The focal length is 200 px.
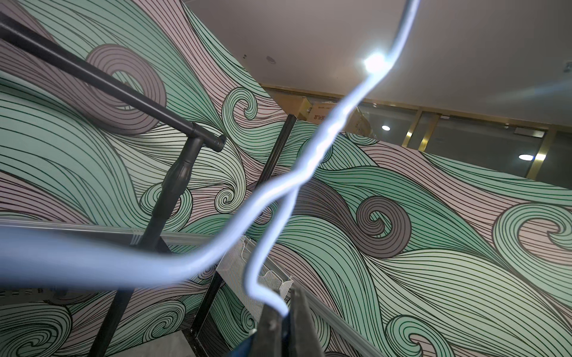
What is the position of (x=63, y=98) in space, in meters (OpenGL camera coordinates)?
(-0.418, 0.150, -0.383)

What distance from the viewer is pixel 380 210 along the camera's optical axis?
606 millimetres

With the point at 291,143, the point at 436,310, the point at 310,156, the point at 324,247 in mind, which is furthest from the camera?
the point at 291,143

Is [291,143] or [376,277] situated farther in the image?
[291,143]

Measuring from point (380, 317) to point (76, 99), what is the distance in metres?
0.852

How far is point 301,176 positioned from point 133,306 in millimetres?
832

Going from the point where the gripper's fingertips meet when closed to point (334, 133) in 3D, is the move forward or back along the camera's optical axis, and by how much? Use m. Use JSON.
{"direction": "back", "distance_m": 0.026}

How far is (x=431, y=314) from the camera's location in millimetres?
493

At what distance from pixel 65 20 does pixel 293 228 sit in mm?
717

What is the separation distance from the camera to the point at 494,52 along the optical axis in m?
1.306

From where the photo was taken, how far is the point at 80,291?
0.517 metres

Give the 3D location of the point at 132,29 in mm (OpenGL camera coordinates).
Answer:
(-314, 301, -421)

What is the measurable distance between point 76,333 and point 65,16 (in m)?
0.708

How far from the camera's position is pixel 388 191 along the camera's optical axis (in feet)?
1.991

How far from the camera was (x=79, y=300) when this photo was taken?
0.522m

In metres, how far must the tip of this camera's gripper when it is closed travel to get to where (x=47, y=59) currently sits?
0.282

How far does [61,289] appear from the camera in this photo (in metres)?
0.487

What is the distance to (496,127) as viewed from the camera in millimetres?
1810

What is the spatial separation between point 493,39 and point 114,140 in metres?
2.007

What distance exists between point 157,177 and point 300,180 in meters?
0.605

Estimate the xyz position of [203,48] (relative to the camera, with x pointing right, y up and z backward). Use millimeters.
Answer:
(-209, 334, -535)

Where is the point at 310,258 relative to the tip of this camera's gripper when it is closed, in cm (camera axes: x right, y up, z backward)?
(9.5, -19.3, -58.9)

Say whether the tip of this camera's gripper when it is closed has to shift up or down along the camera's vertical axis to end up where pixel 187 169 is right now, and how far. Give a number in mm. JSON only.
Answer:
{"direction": "up", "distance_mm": 69}

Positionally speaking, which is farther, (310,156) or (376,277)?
(376,277)

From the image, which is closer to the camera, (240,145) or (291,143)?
(240,145)

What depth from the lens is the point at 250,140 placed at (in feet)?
2.456

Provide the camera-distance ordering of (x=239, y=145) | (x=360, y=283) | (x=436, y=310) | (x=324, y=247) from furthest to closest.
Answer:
(x=239, y=145) → (x=324, y=247) → (x=360, y=283) → (x=436, y=310)
